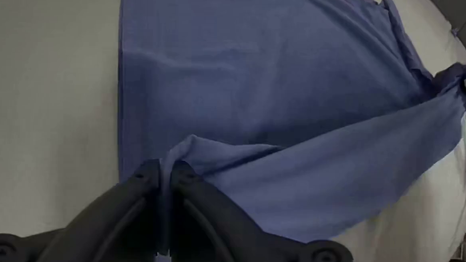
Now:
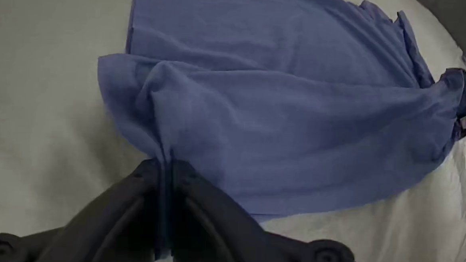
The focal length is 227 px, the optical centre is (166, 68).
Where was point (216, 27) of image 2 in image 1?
[203, 36]
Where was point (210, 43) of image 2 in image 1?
[199, 53]
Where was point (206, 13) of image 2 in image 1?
[192, 20]
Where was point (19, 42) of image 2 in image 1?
[11, 71]
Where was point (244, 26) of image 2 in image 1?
[231, 31]
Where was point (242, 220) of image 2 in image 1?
on the gripper
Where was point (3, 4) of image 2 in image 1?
out of view
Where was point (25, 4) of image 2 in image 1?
[11, 28]
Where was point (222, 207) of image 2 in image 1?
on the gripper
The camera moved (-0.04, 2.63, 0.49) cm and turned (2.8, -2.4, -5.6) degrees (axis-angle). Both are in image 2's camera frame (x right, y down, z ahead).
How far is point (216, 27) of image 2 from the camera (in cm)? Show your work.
In image 1: (203, 36)
Lens distortion: small
Without the rotation = (203, 36) rotated by (-2.8, 2.4, 5.6) degrees = (215, 51)
Parallax in y = 51 − 27 = 24 px
Pixels from centre = 51 − 68 = -17 px
Depth = (focal length × move down − pixels from centre × move ahead) ÷ parallax = (227 × 2.63 − (-17) × 0.49) ÷ 24 = (597.01 − (-8.33)) ÷ 24 = 605.34 ÷ 24 = 25.2 cm
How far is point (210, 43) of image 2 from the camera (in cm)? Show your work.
In image 1: (199, 53)
Lens distortion: small
Without the rotation = (199, 53) rotated by (-2.8, 2.4, 5.6) degrees = (209, 68)
Parallax in y = 68 − 43 = 25 px
Pixels from centre = 68 − 68 = 0 px
Depth = (focal length × move down − pixels from centre × move ahead) ÷ parallax = (227 × 2.63 − 0 × 0.49) ÷ 25 = (597.01 − 0) ÷ 25 = 597.01 ÷ 25 = 23.9 cm
